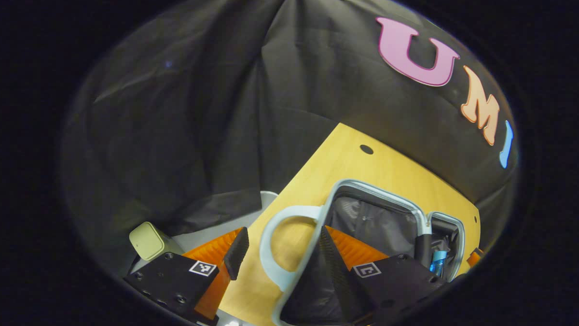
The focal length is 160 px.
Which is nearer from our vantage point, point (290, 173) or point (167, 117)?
point (167, 117)

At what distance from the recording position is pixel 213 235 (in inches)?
27.87

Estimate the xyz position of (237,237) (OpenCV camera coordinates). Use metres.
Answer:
(-0.043, 0.070, 0.109)

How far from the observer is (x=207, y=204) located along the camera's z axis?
68.8 cm

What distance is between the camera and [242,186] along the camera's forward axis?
2.594ft

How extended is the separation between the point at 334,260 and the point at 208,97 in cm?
55.1

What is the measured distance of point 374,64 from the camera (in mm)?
366

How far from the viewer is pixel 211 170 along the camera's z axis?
61.0 cm

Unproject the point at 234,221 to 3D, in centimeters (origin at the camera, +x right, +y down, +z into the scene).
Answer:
(-33.1, 40.3, 83.0)

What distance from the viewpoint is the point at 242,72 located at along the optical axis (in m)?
0.449

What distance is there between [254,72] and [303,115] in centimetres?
29.3

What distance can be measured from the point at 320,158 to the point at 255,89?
41.2cm

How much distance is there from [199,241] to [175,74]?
88.1cm

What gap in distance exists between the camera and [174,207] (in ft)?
1.735

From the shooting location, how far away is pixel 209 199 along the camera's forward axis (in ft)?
2.254

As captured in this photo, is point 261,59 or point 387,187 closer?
point 387,187

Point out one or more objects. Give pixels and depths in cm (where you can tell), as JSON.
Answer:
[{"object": "pale green box", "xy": [147, 240]}, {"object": "blue bottle", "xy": [438, 262]}, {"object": "pale handle", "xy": [275, 250], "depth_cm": 18.3}, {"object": "suitcase", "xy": [379, 192], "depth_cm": 24.5}, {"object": "table", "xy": [365, 168], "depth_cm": 39.8}]

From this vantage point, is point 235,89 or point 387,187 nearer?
point 387,187
